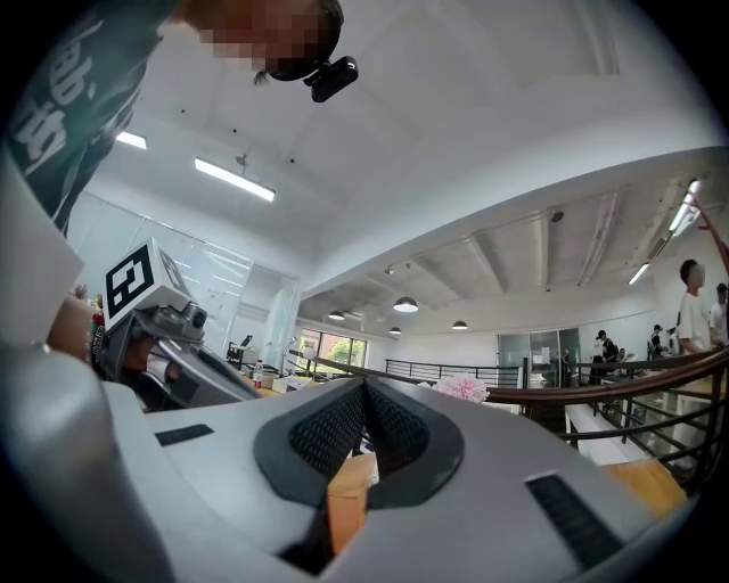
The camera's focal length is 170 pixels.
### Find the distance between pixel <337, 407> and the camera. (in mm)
That's 76mm.

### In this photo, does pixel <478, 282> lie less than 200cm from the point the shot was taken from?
Nope.

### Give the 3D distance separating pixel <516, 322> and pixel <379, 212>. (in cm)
Best guess: 464.0cm.

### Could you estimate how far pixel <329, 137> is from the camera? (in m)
1.863m, roughly.

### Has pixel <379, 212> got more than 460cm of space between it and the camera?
Nope.

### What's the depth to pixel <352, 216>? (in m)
Pixel <352, 216> sits about 2.575m away.

